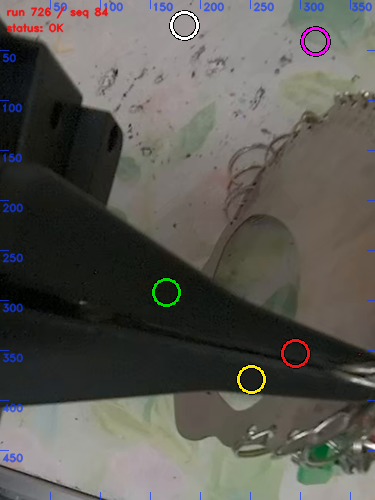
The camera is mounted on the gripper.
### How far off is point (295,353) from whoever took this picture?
10.5 cm.

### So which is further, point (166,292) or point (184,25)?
Point (184,25).

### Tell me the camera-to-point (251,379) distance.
10.2 cm.

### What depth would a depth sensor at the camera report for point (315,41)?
29.5 cm.

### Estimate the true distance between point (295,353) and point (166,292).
2.8 cm.

